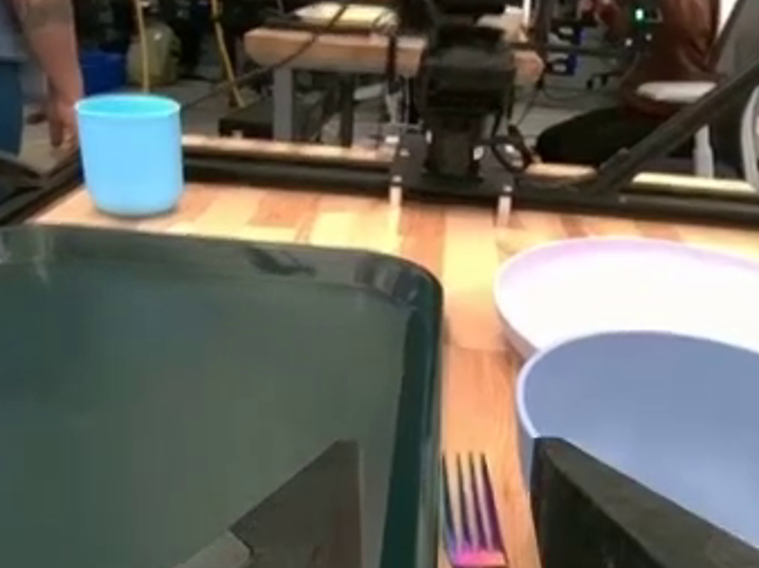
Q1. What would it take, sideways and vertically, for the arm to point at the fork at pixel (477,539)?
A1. right: 2.6 cm / down: 12.7 cm

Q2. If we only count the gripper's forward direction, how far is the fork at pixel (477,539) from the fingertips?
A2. 16.4 cm

